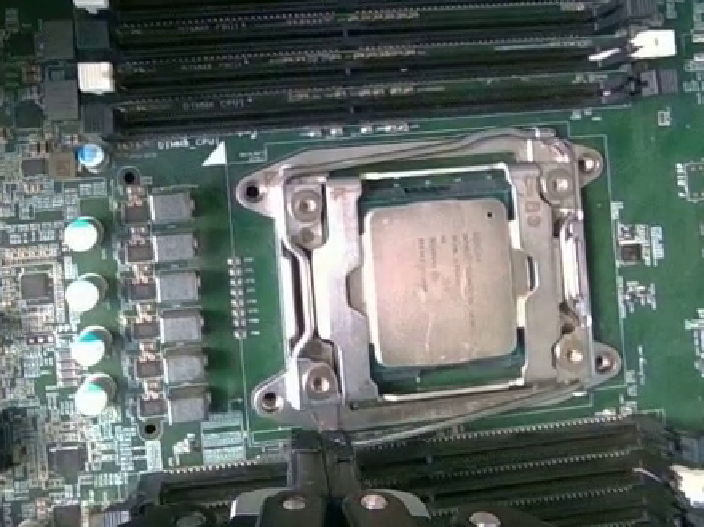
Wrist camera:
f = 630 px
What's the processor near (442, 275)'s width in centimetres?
Approximately 4.1 cm.
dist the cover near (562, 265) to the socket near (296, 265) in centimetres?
Approximately 7.3 cm.
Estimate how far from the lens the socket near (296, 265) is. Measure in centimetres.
Roughly 16.4 cm from the viewpoint.
